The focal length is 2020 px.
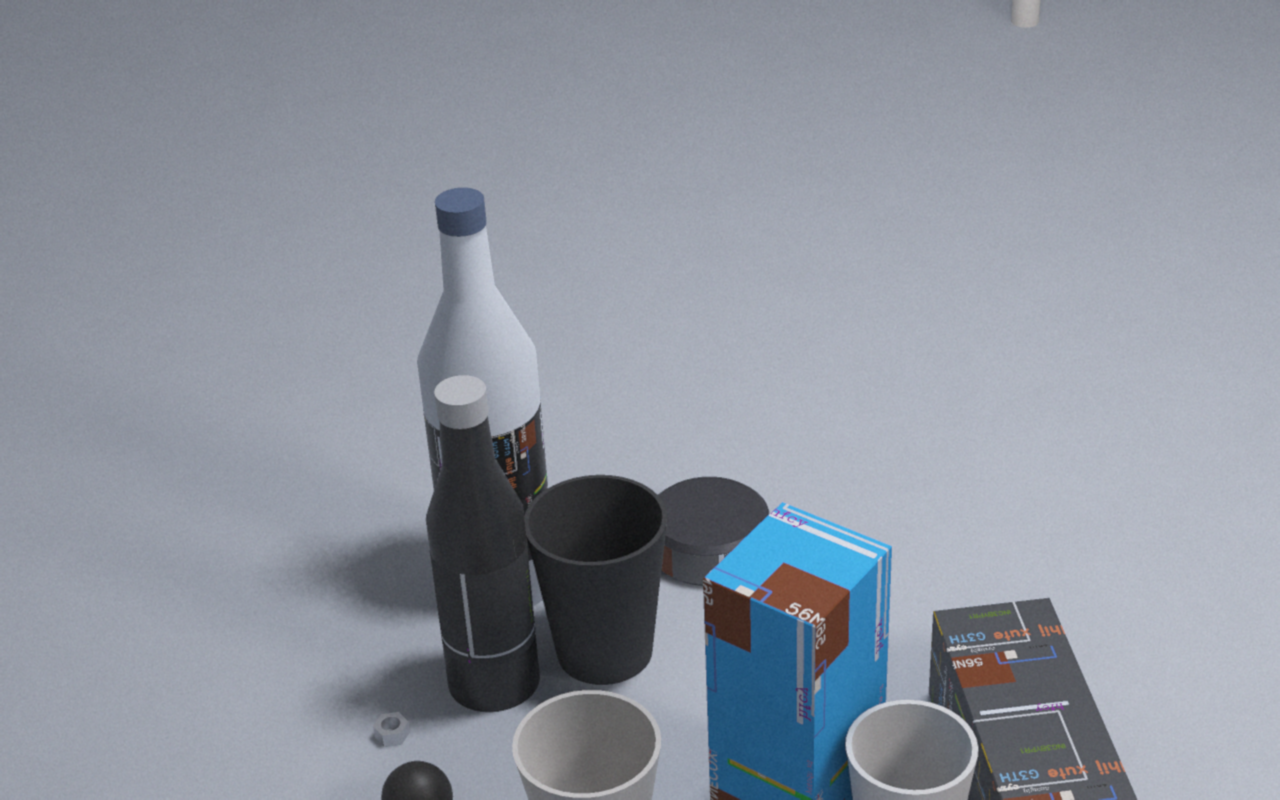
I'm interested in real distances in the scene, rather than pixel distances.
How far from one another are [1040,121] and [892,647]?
0.746m

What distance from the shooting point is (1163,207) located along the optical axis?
5.769ft

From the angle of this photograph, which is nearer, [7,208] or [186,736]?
[186,736]

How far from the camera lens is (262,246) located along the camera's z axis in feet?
5.808

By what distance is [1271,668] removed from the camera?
4.226 ft

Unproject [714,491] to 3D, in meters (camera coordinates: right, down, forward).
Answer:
(0.052, 0.064, 1.404)

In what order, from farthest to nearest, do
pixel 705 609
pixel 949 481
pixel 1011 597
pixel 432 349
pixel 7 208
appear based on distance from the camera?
pixel 7 208, pixel 949 481, pixel 1011 597, pixel 432 349, pixel 705 609

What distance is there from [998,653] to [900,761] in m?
0.099

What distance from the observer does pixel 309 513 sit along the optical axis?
146.0cm

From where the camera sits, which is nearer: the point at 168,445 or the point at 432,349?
the point at 432,349

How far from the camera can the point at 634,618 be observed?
1269mm

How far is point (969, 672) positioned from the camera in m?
1.195

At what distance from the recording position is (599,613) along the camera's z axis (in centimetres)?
125.5

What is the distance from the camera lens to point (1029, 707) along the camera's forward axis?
117.0 cm

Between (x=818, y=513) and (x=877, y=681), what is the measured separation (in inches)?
11.90

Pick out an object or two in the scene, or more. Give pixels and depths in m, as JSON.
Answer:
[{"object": "nut", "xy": [391, 723], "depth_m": 1.276}, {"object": "can", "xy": [706, 524], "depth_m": 1.375}]

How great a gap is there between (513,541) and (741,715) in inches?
7.40

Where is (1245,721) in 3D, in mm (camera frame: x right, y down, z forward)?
(376, 200, 1251)
